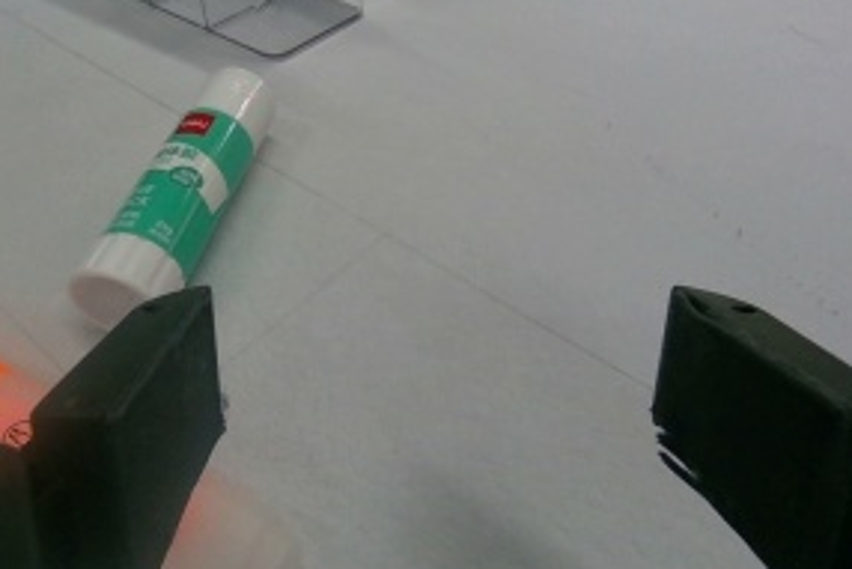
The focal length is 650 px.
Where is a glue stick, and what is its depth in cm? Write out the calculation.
Pixel: (141, 260)
Edge pixels: (144, 177), (213, 224)
Size in the image = √((213 − 144)² + (224 − 177)²) = 83 px
Physical size ≈ 2.2 cm
Distance = focal length × physical size / size in the image = 650 × 2.2 / 83 = 17.2 cm
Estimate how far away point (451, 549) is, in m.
0.14
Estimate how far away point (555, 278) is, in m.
0.19
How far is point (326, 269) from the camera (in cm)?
18.9
